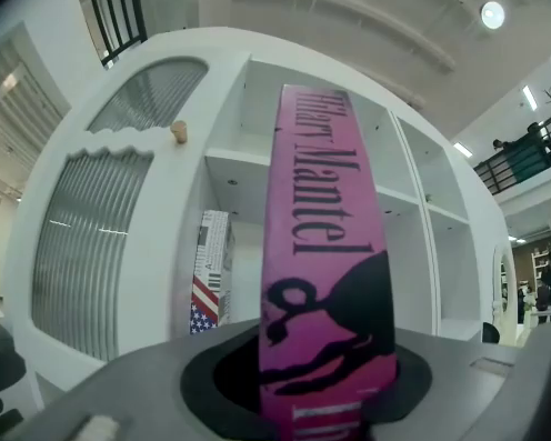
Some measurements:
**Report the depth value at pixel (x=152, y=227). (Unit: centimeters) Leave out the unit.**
15

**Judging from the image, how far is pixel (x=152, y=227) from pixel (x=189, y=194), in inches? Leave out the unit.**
2

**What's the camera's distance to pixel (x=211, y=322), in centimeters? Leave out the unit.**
19

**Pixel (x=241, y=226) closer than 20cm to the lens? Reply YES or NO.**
NO

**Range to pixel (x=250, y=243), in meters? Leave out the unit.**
0.42

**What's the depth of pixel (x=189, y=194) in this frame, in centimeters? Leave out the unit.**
18

